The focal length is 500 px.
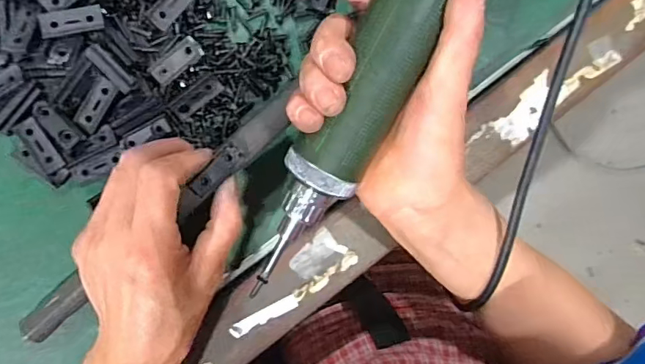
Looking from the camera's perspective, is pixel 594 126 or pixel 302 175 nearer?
pixel 302 175

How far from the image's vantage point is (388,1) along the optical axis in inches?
9.44

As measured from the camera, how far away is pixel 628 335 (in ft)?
1.142

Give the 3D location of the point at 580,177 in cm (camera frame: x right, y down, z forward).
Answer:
(68.0, -1.1, 132.5)

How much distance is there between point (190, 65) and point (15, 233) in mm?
155

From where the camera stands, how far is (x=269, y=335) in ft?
1.106

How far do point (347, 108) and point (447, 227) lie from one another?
9.0 cm

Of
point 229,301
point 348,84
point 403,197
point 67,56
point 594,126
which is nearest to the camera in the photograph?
point 348,84

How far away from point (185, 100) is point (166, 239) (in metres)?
0.101

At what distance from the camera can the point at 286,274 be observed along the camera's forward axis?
33.8 cm

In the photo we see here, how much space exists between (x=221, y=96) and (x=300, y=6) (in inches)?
3.16

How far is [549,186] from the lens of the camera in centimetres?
129.5

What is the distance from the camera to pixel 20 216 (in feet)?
1.046

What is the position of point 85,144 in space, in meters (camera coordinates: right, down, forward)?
(-0.146, -0.023, 0.309)

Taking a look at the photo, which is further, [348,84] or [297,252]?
[297,252]

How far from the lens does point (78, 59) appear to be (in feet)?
0.997

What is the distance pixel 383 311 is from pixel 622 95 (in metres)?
1.314

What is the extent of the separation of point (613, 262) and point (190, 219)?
54.12 inches

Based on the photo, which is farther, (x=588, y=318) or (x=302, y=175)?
(x=588, y=318)

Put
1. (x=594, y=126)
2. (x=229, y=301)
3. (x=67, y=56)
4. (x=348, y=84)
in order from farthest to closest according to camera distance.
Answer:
(x=594, y=126), (x=229, y=301), (x=67, y=56), (x=348, y=84)

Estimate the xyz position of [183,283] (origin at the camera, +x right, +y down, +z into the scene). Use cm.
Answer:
(-7.4, 5.4, 26.6)

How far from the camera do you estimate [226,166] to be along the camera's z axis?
0.291m

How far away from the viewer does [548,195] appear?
4.258 ft
